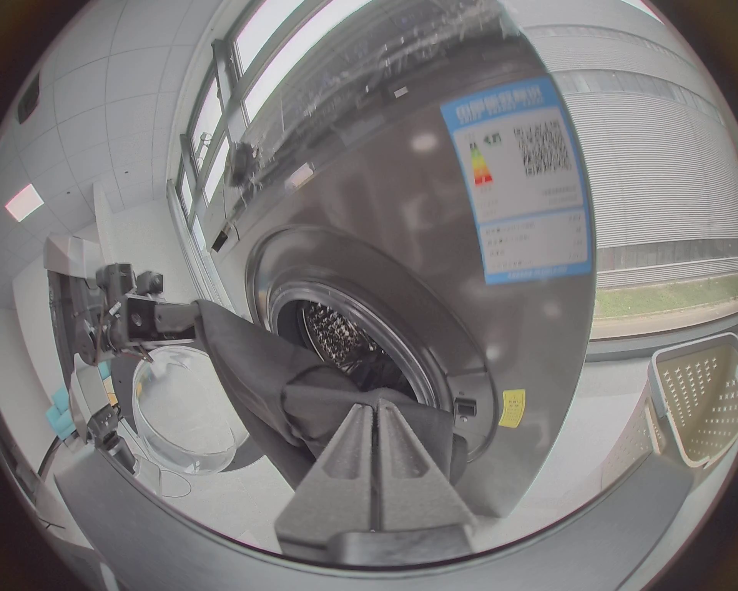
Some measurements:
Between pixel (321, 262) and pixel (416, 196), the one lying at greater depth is pixel (321, 262).
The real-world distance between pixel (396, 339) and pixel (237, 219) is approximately 26.4cm.
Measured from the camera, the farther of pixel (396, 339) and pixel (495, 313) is pixel (396, 339).
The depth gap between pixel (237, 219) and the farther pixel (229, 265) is 10.2cm.
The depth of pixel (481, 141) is 8.2cm.
